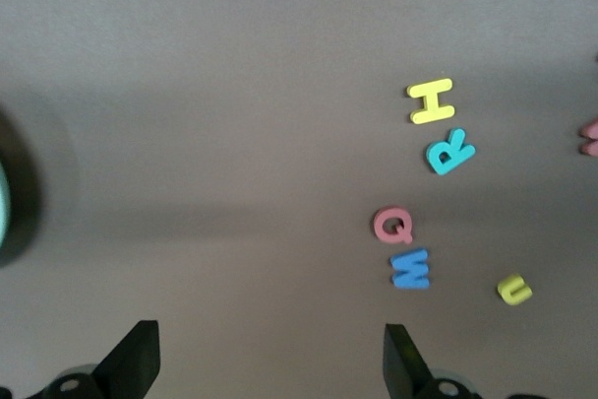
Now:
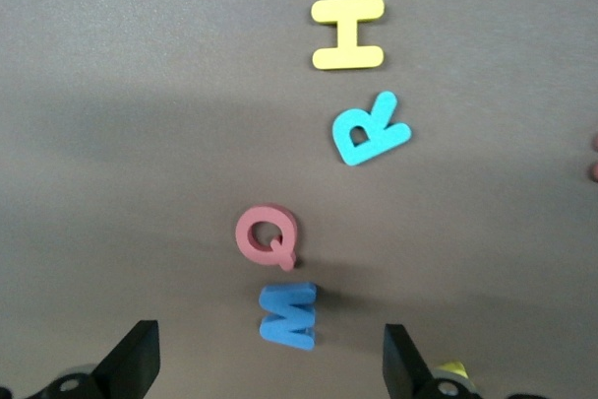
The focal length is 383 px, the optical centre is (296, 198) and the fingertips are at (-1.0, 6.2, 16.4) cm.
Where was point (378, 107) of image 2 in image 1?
[454, 139]
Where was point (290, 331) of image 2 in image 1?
[414, 278]
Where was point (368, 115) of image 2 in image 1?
[448, 144]
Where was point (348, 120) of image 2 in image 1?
[437, 149]
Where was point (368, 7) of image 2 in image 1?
[443, 84]
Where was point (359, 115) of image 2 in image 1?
[443, 145]
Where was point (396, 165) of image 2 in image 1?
[469, 170]
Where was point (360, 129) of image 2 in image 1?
[445, 153]
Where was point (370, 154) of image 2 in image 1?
[452, 166]
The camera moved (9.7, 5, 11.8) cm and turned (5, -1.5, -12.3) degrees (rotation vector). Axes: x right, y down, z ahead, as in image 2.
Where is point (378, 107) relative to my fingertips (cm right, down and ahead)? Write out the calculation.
Match in image 1: (454, 139)
Lens distortion: small
Without the rotation = (454, 139) rotated by (-5, 1.5, 12.3) degrees = (470, 208)
Shift in y = 208 - 107 = 101 px
Pixels from centre = 208 - 198 = 10 px
Depth = (focal length * move down - pixels from centre * move ahead) / shift = (383 * 5 - 10 * 11.8) / 101 = (1915 - 118) / 101 = 1797 / 101 = 17.8 cm
Right of the camera = (x - centre x) * depth / focal length = (378 - 296) * 17.8 / 383 = 3.8 cm
Down from the camera = (y - centre y) * depth / focal length = (107 - 198) * 17.8 / 383 = -4.2 cm
From the fingertips = (right, down, depth) - fingertips = (3.8, -4.2, 17.8) - (-1.0, 6.2, 16.4) = (4.8, -10.4, 1.4) cm
Is that point where the fingertips would close? no
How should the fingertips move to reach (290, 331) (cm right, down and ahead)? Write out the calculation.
Match in image 1: (414, 278)
Lens distortion: small
Without the rotation = (414, 278) rotated by (-5, 1.5, 12.3) degrees = (404, 340)
Shift in x = 404 - 290 = 114 px
Pixels from centre = 404 - 296 = 108 px
Depth = (focal length * move right - pixels from centre * move ahead) / shift = (383 * 9.7 - 108 * 11.8) / 114 = (3715.1 - 1274.4) / 114 = 2440.7 / 114 = 21.4 cm
Right of the camera = (x - centre x) * depth / focal length = (290 - 296) * 21.4 / 383 = -0.3 cm
Down from the camera = (y - centre y) * depth / focal length = (331 - 198) * 21.4 / 383 = 7.4 cm
From the fingertips = (right, down, depth) - fingertips = (-0.3, 7.4, 21.4) - (-1.0, 6.2, 16.4) = (0.7, 1.2, 5.0) cm
Is that point where the fingertips would close? no
